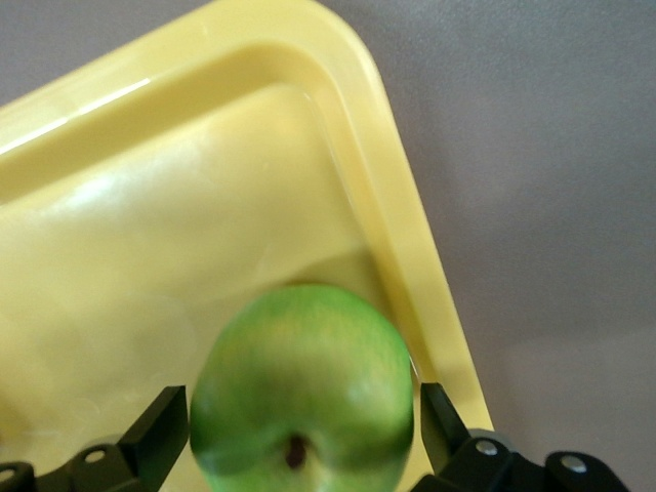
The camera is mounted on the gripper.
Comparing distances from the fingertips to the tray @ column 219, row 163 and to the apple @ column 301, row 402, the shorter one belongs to the apple.
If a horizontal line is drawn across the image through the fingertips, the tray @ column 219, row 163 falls above it.
